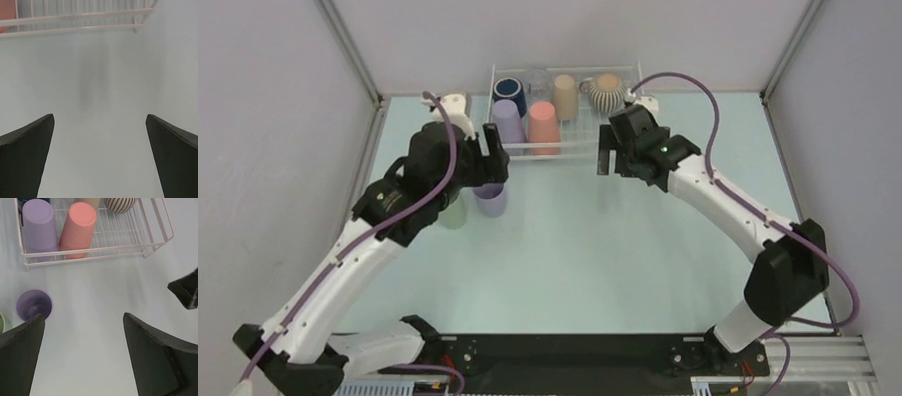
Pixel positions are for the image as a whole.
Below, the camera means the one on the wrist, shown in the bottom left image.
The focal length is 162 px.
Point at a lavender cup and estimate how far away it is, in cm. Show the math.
Position in the image: (39, 229)
Opposite edges: (23, 228), (55, 223)
Span in pixels = sqrt((55 - 23)^2 + (228 - 223)^2) = 32 px
Physical span ≈ 6.8 cm
Distance from the camera = focal length * physical span / span in pixels = 162 * 6.8 / 32 = 34.4 cm
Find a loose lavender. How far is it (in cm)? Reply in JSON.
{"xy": [33, 305], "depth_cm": 43.6}
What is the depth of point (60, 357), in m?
0.423
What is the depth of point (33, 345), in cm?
11.9
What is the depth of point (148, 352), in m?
0.091
